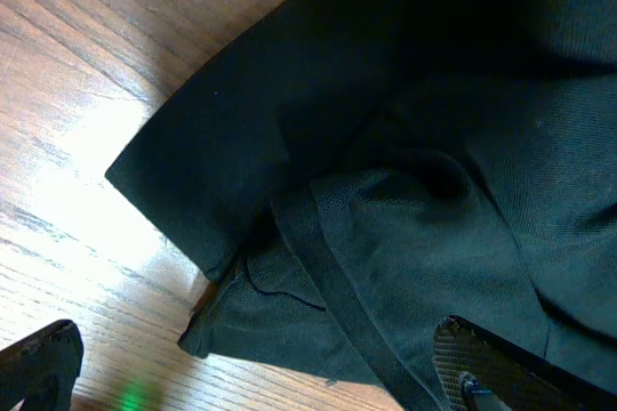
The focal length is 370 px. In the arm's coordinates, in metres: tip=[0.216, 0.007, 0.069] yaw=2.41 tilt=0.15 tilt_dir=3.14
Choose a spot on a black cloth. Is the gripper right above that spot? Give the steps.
Black cloth: pixel (376, 161)
Going straight down, the gripper lands at: (237, 214)
Gap right in the picture ≈ 0.062 m
Gap up in the picture ≈ 0.025 m
Picture right, in the arm's axes = (cos(yaw), sin(yaw)) = (cos(2.41), sin(2.41)) = (-0.744, 0.668)
Picture up, in the arm's axes = (-sin(yaw), cos(yaw)) = (-0.668, -0.744)
Move = gap right × picture right + gap up × picture up = 0.062 × (-0.744, 0.668) + 0.025 × (-0.668, -0.744) = (-0.063, 0.023) m
New position = tip + move = (0.216, 0.007) + (-0.063, 0.023) = (0.153, 0.030) m
Length of the move = √((-0.063)² + 0.023²) = 0.067 m
Lined up (within 0.02 m)? 0.067 ≥ 0.02, so no
